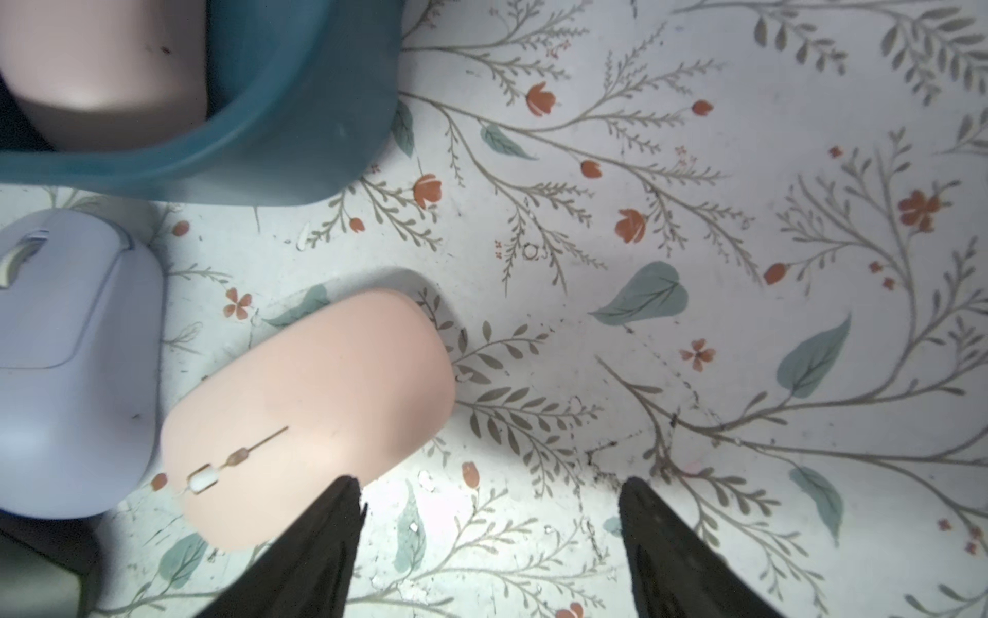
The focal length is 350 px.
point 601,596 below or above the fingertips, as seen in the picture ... below
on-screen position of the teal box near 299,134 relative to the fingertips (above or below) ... above
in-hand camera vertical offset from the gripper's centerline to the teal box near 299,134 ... 0.084 meters up
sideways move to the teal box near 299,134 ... 0.050 meters left
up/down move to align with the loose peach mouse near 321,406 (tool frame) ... 0.009 meters up
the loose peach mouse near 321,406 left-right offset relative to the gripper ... 0.056 meters left
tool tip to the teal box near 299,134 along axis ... 0.034 meters
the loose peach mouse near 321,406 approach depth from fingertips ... 0.024 meters
